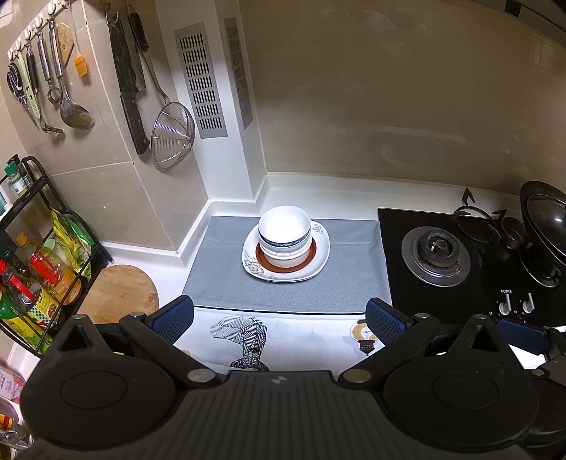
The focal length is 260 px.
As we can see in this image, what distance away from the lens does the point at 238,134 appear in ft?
2.074

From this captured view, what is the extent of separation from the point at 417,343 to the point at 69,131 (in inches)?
26.31

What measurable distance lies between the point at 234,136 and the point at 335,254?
1.298ft

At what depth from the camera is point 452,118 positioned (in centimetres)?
58.5

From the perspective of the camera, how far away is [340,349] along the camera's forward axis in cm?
48.7

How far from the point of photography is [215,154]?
26.93 inches

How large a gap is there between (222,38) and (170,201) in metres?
0.406

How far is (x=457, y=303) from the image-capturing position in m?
0.514

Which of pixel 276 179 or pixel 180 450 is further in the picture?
pixel 276 179

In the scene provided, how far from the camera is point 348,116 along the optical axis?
2.209 feet

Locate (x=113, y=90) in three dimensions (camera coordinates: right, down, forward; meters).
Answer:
(-0.303, -0.267, 0.358)

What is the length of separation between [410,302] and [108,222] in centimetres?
79.7

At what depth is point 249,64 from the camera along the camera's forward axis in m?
0.608

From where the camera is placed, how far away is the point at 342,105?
654 mm

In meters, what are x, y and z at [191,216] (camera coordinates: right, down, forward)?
(-0.248, -0.058, 0.712)

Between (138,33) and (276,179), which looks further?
(276,179)

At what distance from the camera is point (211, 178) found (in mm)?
743

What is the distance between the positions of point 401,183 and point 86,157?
88.1cm

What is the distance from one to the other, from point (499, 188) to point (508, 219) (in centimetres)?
14.8

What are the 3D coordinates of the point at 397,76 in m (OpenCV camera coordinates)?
(0.306, -0.418, 0.554)

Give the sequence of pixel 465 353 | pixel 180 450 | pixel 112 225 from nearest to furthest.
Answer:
pixel 180 450 < pixel 465 353 < pixel 112 225

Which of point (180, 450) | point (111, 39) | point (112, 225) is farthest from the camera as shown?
point (112, 225)

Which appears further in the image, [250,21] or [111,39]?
[250,21]
